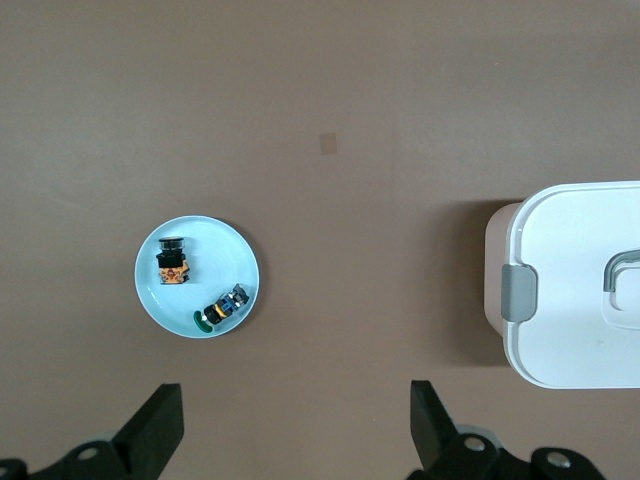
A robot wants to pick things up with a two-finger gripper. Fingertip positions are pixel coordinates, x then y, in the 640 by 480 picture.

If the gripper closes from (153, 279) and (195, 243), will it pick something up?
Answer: Yes

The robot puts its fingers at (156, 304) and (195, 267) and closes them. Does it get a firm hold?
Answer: No

